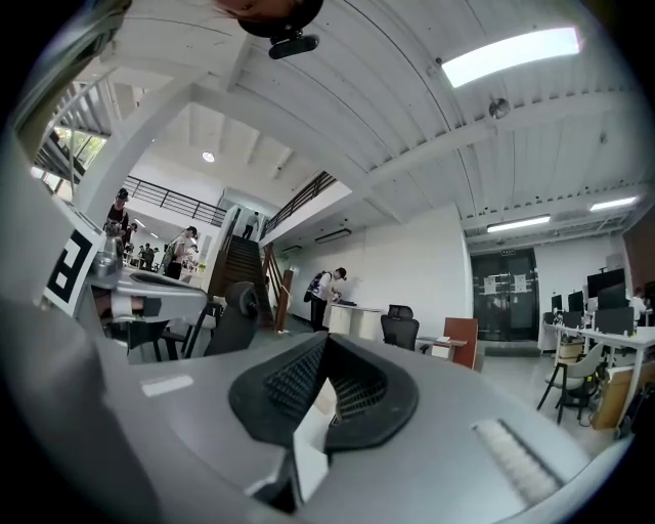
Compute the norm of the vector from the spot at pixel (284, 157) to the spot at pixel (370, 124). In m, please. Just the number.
3.16
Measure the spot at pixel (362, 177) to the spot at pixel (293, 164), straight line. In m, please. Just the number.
2.90
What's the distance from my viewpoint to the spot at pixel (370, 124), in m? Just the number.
1.34
